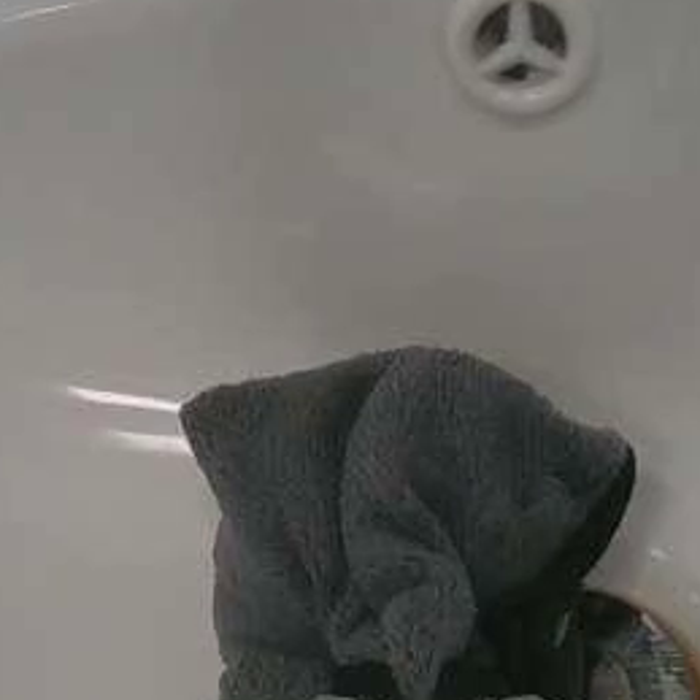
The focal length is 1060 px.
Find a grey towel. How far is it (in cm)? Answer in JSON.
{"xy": [409, 495], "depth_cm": 19.1}
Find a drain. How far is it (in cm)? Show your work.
Position in the image: (517, 28)
Opposite edges: (450, 44), (590, 44)
Span in pixels = 590 - 450 = 140 px
Real span ≈ 2.7 cm
Distance = focal length × real span / span in pixels = 1060 × 2.7 / 140 = 20.4 cm
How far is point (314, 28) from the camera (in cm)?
20.9
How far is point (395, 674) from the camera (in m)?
0.178
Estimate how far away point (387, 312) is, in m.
0.243
